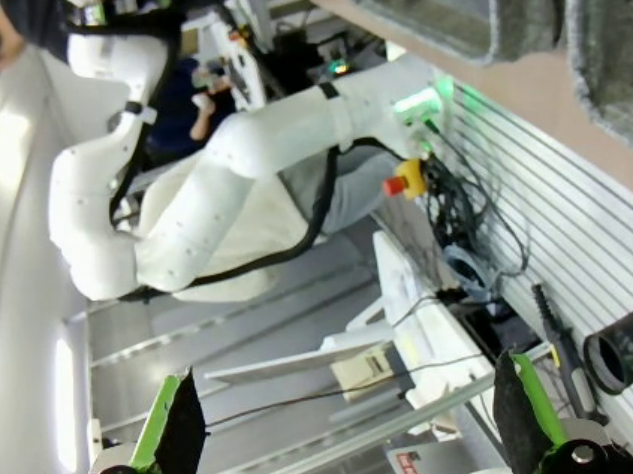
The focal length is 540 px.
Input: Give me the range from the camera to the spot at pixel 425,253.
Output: 1229 mm
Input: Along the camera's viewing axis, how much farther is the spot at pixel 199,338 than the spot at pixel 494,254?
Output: 2777 mm
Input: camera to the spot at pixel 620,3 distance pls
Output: 269 mm
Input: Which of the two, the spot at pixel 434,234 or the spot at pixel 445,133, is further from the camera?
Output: the spot at pixel 434,234
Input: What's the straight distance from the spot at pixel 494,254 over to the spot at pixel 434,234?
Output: 172 mm
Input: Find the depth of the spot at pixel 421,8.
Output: 526 mm
